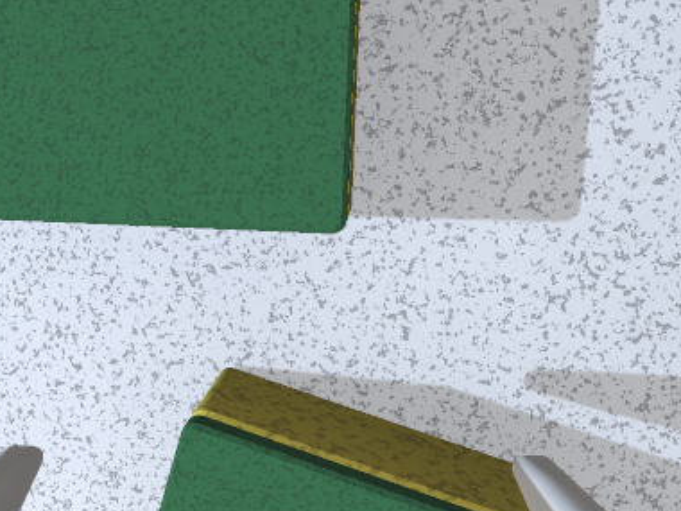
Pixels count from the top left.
- what is distance of pixel (149,311) to the camera
- 17 cm
- Tell me the distance from the viewpoint to pixel (237,90).
- 12 cm
- Tell me the distance from the viewpoint to pixel (533,266).
- 16 cm
- How far back from the lens is pixel (402,377)?
- 17 cm
